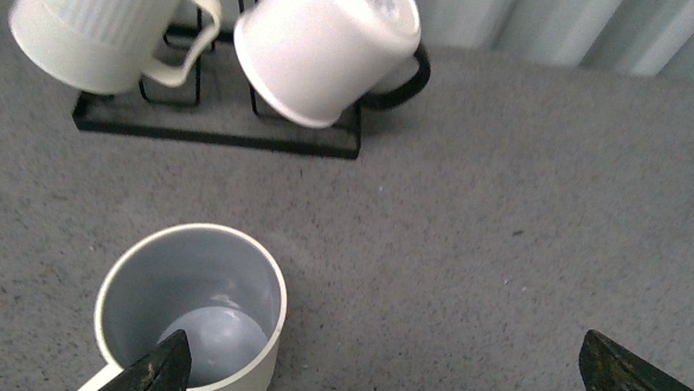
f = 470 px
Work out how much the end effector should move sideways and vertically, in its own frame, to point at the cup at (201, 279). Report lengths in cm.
9 centimetres to the left and 9 centimetres down
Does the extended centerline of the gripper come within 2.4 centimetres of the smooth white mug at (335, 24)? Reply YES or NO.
NO
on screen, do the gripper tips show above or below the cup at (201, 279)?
below
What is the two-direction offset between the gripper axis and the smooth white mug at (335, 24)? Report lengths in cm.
1 centimetre to the left / 4 centimetres up
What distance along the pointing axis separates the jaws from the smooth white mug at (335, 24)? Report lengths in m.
0.21 metres
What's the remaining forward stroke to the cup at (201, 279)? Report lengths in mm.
152 millimetres
